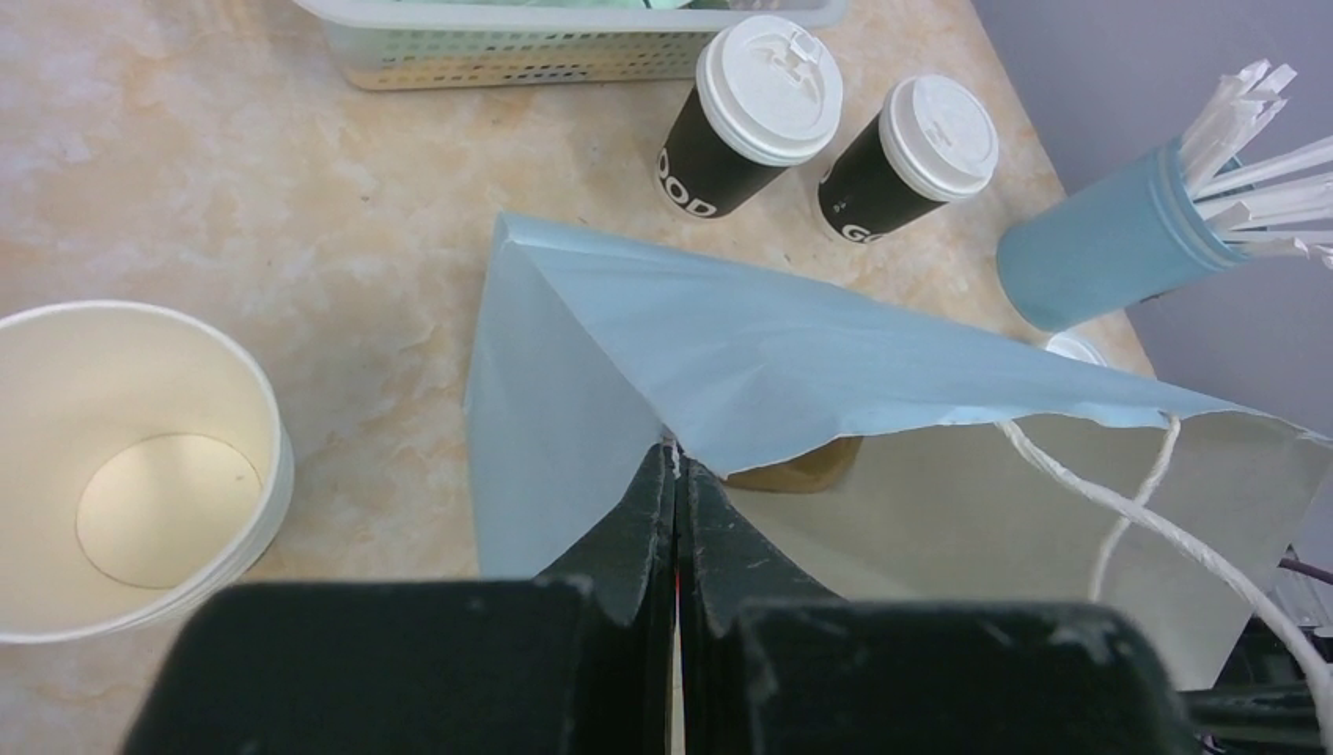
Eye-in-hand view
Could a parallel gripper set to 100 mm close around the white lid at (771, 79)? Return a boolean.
true
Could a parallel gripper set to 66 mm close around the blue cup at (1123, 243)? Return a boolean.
false
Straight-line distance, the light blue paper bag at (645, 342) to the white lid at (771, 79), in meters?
0.260
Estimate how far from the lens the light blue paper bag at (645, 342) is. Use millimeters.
186
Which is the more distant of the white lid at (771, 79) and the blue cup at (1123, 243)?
blue cup
